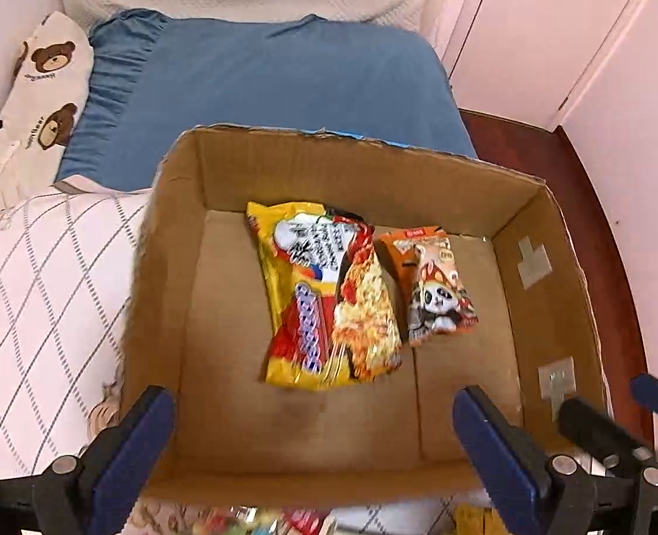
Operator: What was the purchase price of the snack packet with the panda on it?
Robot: The price of that packet cannot be determined from the photo.
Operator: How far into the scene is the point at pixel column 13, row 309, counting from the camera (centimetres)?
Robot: 26.5 centimeters.
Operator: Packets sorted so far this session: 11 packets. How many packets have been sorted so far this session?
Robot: So far this session, 11 packets have been sorted.
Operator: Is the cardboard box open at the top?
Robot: Yes, it is open.
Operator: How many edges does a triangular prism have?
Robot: Nine edges.
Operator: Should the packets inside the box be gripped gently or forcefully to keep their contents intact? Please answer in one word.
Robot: Gently
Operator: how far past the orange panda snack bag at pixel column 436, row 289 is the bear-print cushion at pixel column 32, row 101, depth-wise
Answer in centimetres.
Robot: 42.0 centimeters.
